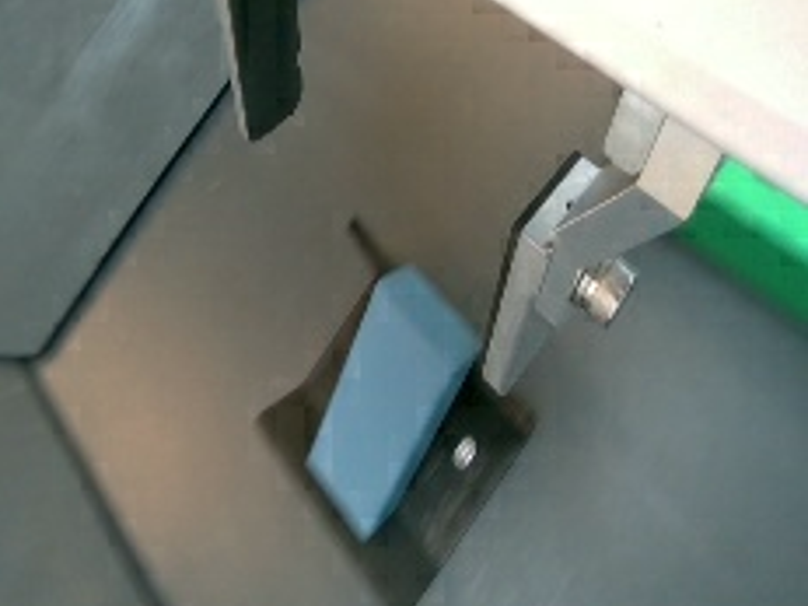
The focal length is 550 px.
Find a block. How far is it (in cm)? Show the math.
Position in the image: (410, 355)
Edge pixels: (342, 380), (435, 427)
Apparent size = √((435 − 342)² + (427 − 380)²) = 104 px
Physical size ≈ 5.2 cm
Distance = focal length × physical size ÷ apparent size = 550 × 5.2 ÷ 104 = 27.5 cm
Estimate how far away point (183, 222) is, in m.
0.406
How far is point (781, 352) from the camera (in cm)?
28.9
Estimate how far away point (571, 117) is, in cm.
34.1
